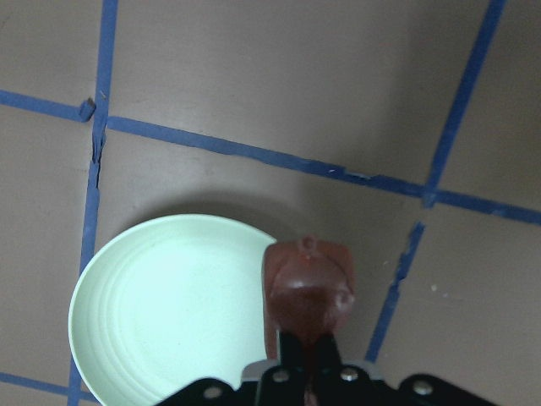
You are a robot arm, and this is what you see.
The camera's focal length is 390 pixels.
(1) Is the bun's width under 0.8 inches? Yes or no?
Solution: No
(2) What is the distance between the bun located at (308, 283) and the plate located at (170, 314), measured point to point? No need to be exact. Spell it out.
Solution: Eight inches
